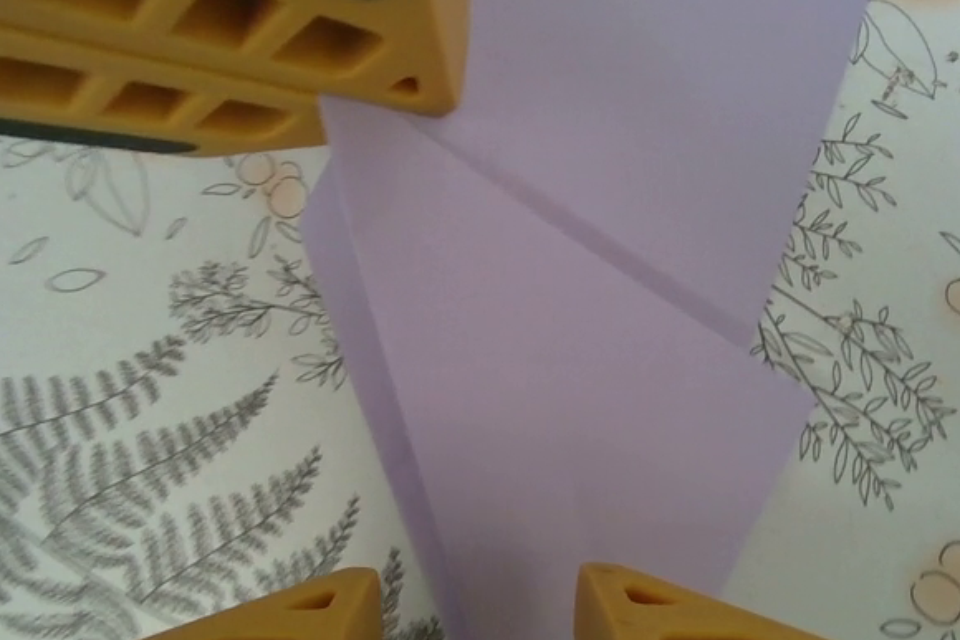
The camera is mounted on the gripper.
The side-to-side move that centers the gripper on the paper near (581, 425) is 20 mm right.
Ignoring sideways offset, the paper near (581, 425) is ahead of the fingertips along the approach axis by 39 mm.
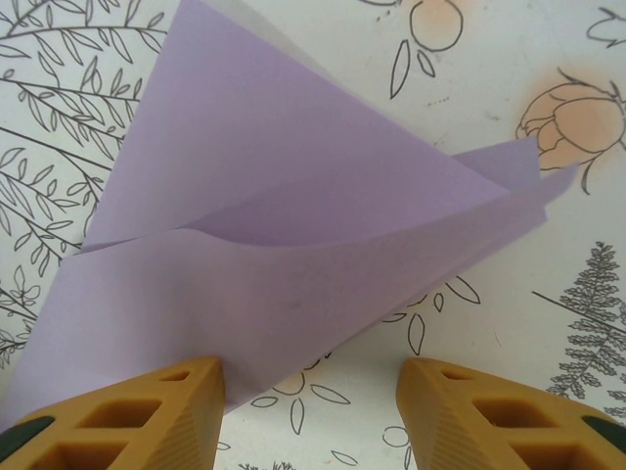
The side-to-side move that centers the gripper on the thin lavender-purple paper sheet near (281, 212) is 7 mm left.
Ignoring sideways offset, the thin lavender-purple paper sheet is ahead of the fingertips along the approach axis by 5 mm.
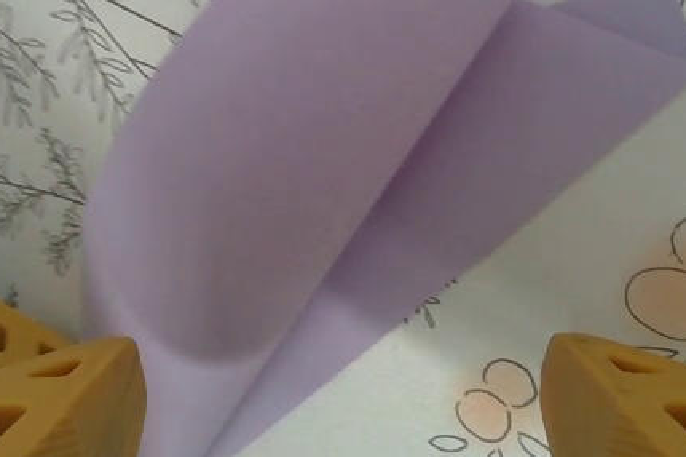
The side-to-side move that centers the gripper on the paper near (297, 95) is 8 mm left.
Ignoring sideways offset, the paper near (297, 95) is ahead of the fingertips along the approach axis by 28 mm.
